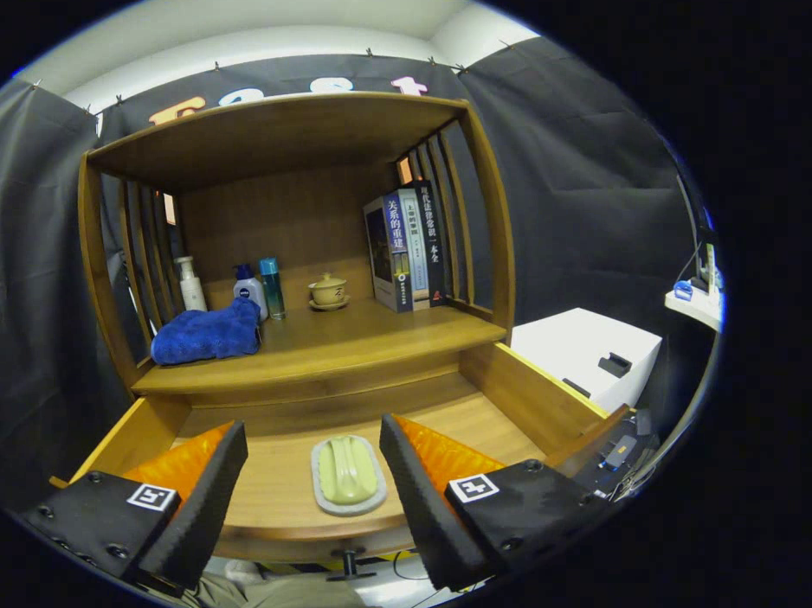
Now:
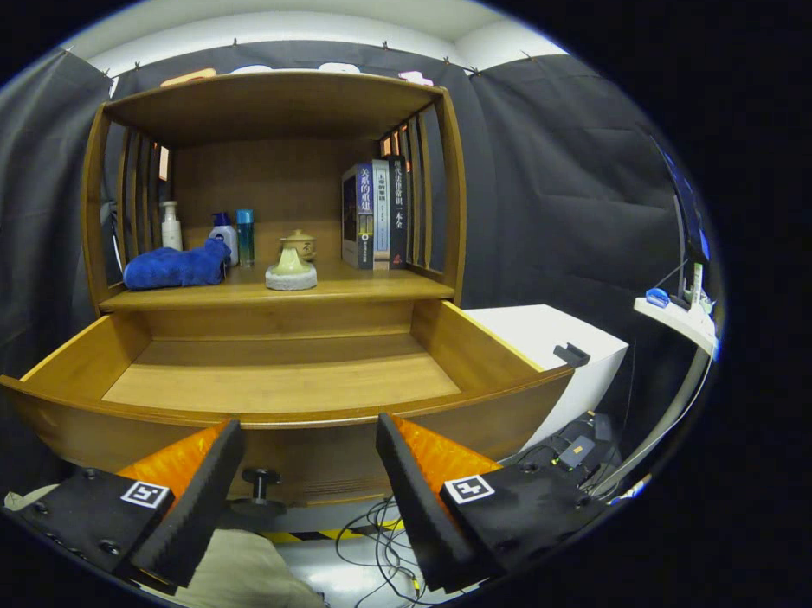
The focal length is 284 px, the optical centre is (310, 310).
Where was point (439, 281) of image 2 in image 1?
[487, 320]
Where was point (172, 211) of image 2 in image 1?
[189, 267]
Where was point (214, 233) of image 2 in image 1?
[238, 287]
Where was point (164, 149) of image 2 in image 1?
[167, 196]
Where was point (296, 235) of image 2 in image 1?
[325, 281]
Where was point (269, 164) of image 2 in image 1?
[283, 202]
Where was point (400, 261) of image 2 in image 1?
[440, 297]
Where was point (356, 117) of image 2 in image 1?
[370, 141]
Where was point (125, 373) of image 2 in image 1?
[171, 449]
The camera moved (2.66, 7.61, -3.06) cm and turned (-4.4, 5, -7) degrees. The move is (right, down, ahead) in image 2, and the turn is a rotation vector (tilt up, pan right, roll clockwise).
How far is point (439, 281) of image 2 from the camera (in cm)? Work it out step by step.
In image 1: (487, 320)
Lens distortion: too large to triangulate
Depth by eye ≈ 43.5 cm
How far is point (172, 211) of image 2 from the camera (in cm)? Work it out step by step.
In image 1: (189, 267)
Lens distortion: too large to triangulate
Depth by eye ≈ 56.0 cm
